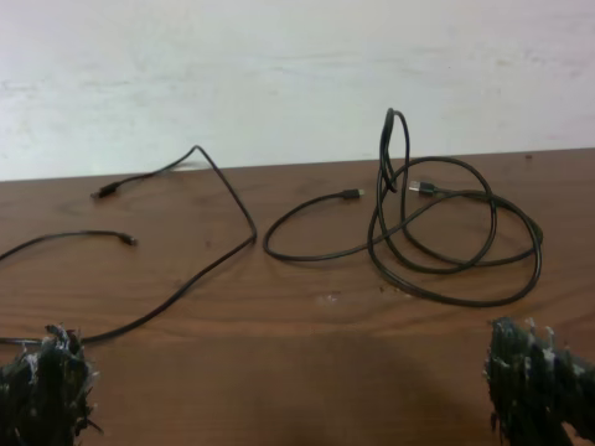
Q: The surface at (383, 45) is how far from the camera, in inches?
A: 20.7 inches.
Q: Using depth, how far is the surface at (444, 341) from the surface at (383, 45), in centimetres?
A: 38.9 centimetres.
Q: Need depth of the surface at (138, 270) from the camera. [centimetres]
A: 40.3 centimetres.
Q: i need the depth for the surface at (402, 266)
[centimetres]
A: 38.5 centimetres.
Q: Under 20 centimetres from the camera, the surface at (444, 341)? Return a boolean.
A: False
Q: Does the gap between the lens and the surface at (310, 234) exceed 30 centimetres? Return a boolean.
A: True
